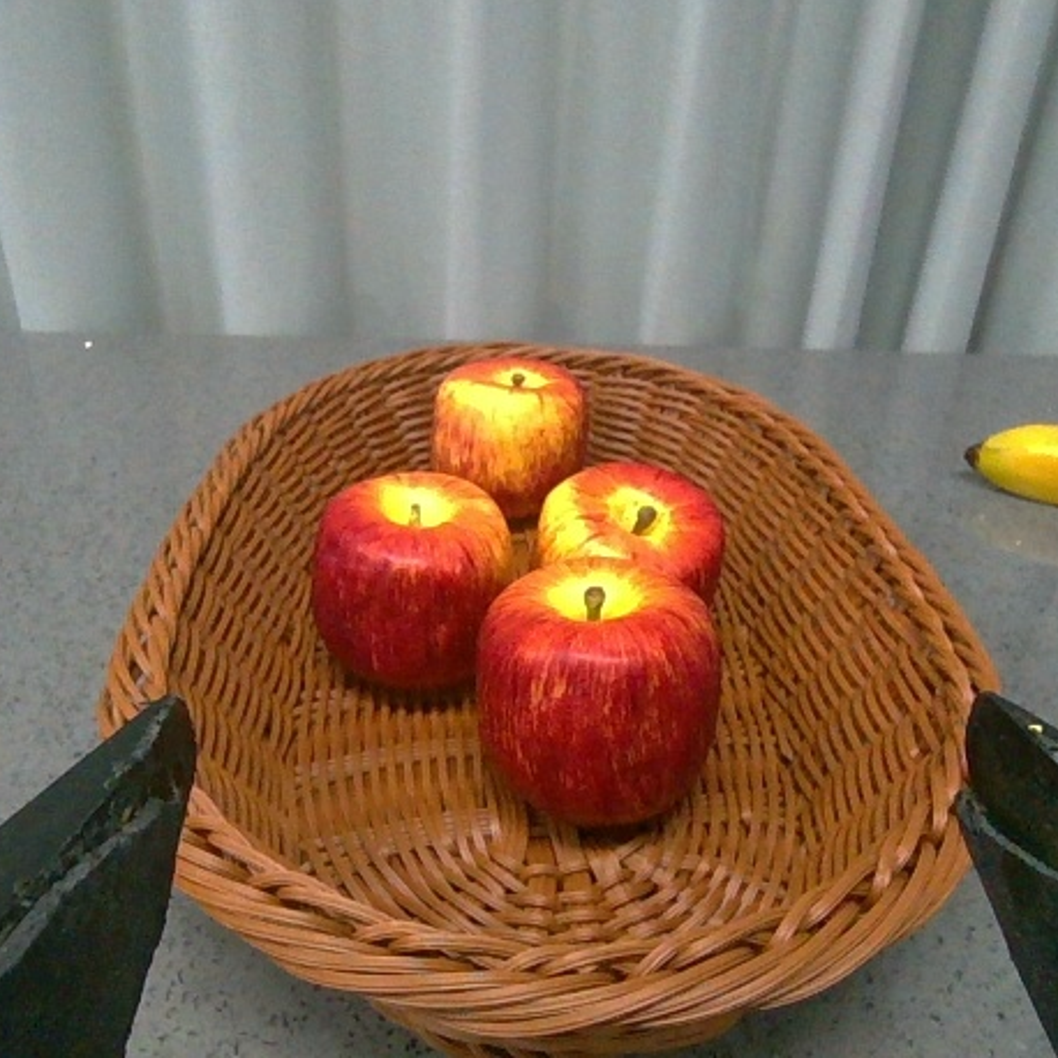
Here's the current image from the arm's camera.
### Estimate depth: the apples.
Approximately 9 inches.

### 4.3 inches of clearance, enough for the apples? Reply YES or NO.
YES.

